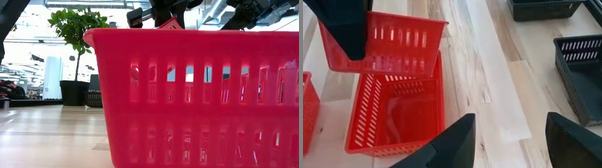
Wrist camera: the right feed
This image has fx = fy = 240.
Cam view up-or-down from the gripper axis for the red perforated basket near (388, 42)	Up.
sensor-to-red perforated basket near (388, 42) distance	0.204 m.
TCP lateral offset to the red perforated basket near (388, 42)	0.096 m left.
